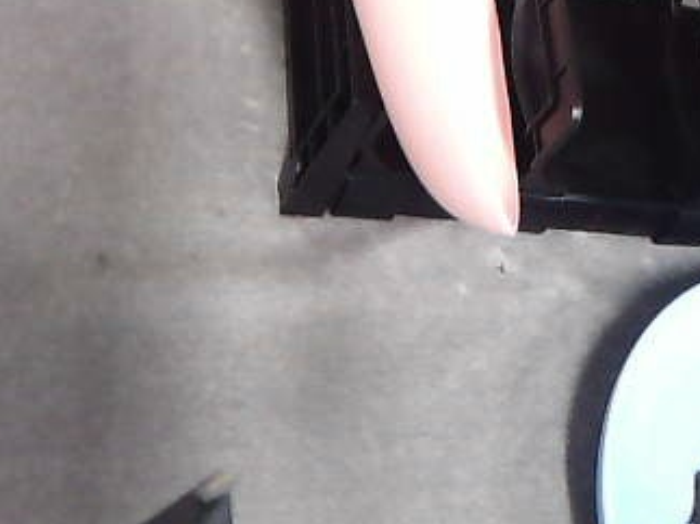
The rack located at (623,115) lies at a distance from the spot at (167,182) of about 8 in.
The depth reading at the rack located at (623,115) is 16 in.
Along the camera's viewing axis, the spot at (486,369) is 14 in out.
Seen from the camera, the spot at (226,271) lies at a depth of 13 in.
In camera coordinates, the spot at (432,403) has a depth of 14 in.
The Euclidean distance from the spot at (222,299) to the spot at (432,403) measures 3 in.
